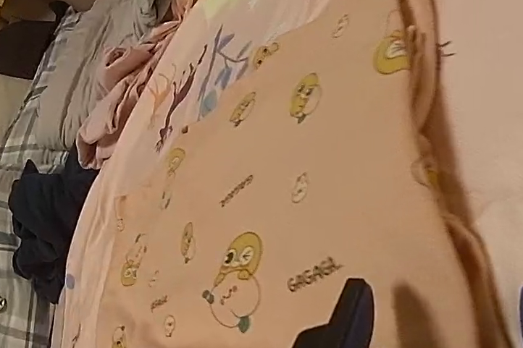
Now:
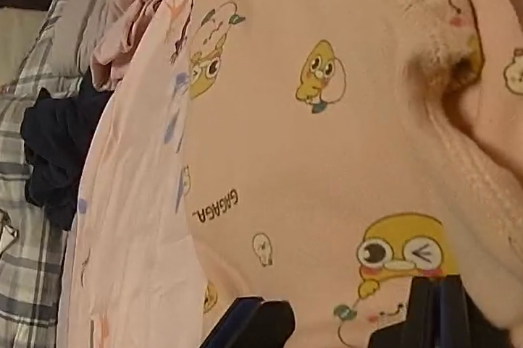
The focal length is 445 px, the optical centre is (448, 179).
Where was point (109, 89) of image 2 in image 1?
[94, 167]
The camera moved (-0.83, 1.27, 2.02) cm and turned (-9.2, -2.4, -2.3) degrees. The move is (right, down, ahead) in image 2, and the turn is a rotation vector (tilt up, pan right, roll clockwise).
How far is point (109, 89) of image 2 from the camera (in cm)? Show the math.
In image 1: (94, 167)
Lens distortion: too large to triangulate
Estimated depth ~ 58.5 cm
